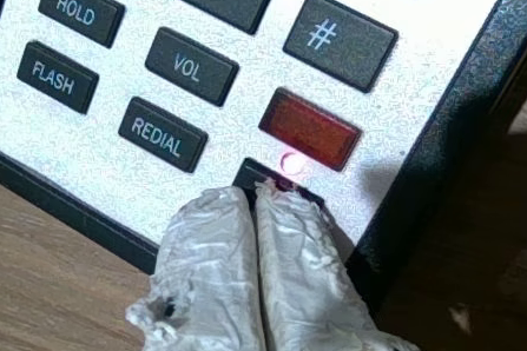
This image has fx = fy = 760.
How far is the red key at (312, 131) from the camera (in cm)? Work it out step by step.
Physical size ≈ 1.5 cm
Edges: (268, 107), (351, 152)
Apparent size = √((351 - 268)² + (152 - 107)²) = 94 px
Distance = focal length × physical size / apparent size = 760 × 1.5 / 94 = 12.1 cm
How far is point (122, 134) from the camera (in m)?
0.13
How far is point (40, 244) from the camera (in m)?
0.17
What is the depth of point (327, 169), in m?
0.12
